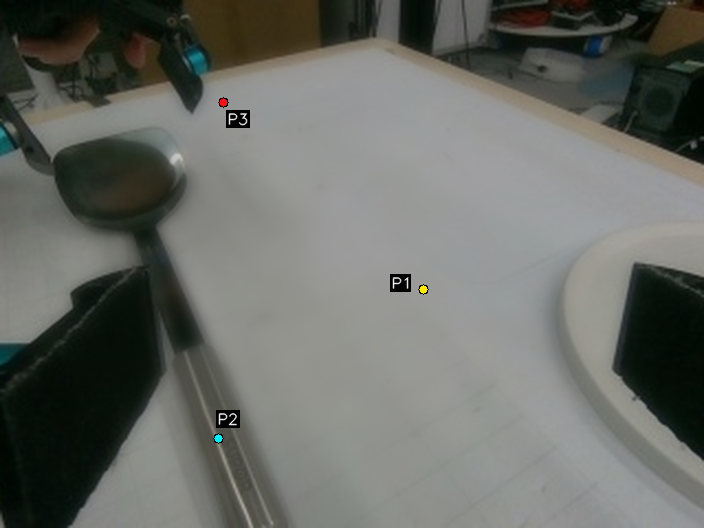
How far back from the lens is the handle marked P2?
approx. 20.9 centimetres
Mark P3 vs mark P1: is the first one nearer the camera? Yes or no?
no
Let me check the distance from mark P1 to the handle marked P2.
approx. 14.6 centimetres
